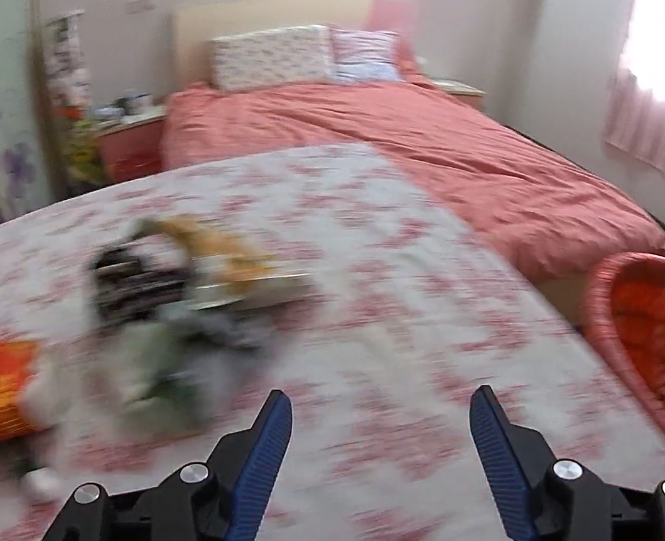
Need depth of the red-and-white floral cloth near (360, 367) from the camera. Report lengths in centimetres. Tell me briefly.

22.2cm.

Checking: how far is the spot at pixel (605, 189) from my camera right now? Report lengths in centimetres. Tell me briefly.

I'd estimate 108.4cm.

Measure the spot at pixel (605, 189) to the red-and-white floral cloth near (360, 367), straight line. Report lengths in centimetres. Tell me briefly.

Just about 130.9cm.

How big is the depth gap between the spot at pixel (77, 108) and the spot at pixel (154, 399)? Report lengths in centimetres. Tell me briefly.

Around 154.3cm, I think.

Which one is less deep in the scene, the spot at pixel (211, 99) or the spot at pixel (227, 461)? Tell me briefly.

The spot at pixel (227, 461) is closer to the camera.

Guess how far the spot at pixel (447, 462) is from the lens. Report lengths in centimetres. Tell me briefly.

About 17.1cm from the camera.

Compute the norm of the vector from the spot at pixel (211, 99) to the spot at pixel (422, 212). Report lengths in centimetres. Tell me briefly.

180.6cm

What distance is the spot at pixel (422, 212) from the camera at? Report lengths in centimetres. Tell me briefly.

The spot at pixel (422, 212) sits about 36.6cm away.

